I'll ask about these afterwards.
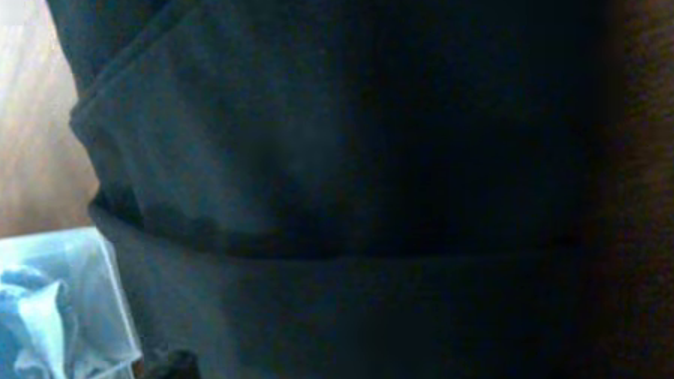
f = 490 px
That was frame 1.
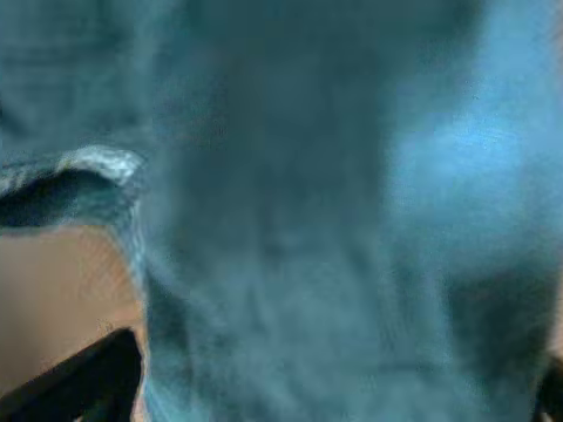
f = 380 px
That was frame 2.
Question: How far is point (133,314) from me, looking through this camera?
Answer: Approx. 7.1 inches

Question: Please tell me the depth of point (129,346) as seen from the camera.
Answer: Approx. 3.5 inches

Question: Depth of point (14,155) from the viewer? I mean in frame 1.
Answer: Approx. 16.0 inches

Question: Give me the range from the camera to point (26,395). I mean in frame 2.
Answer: Approx. 2.6 inches

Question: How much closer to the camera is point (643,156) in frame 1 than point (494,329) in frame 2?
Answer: 0.8 inches

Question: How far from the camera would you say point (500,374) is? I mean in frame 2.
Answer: Approx. 3.4 inches

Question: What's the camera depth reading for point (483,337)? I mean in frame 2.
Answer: Approx. 4.0 inches

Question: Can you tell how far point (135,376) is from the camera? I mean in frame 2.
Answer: Approx. 3.6 inches

